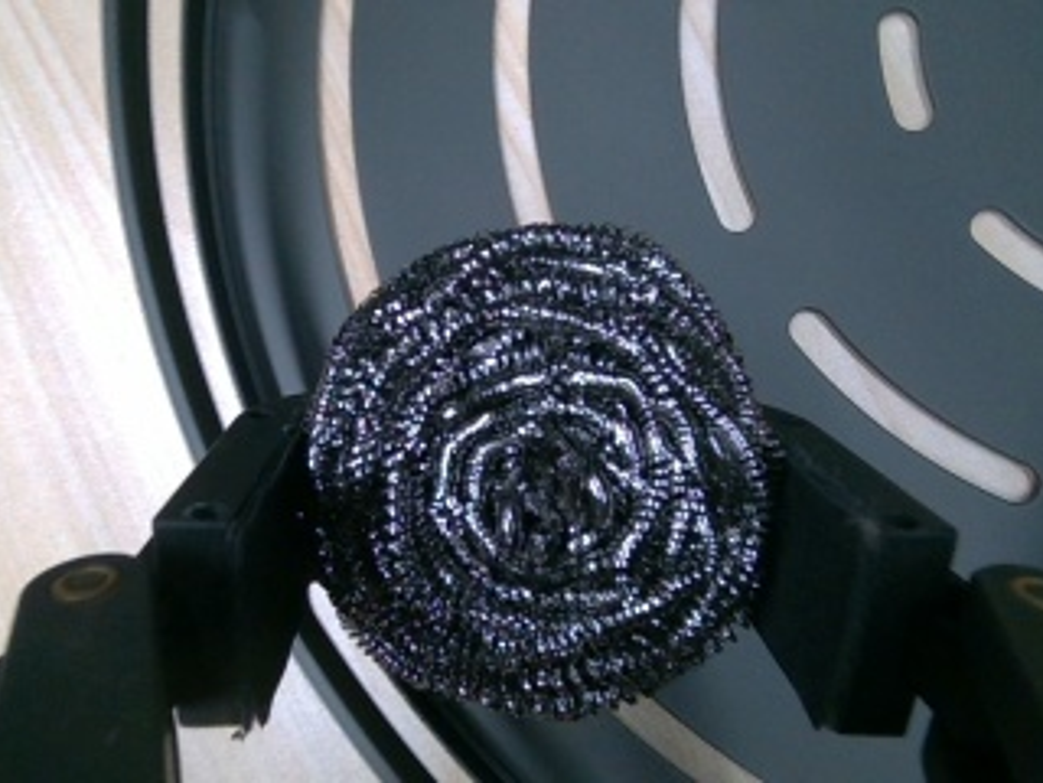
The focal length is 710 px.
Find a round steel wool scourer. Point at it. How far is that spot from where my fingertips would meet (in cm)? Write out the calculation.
Where the fingertips would meet: pixel (501, 432), depth ≈ 11.2 cm
Round steel wool scourer: pixel (545, 448), depth ≈ 6.7 cm
Ahead = object depth - fingertip depth = 6.7 - 11.2 = -4.5 cm
Right of the fingertips ≈ 0.1 cm
Down from the fingertips ≈ -0.1 cm
Total distance = sqrt(ahead^2 + right^2 + down^2) = sqrt((-4.5)^2 + 0.1^2 + (-0.1)^2) = 4.5 cm
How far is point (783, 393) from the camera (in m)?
0.146
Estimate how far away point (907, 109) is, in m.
0.145
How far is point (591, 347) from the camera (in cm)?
6.8
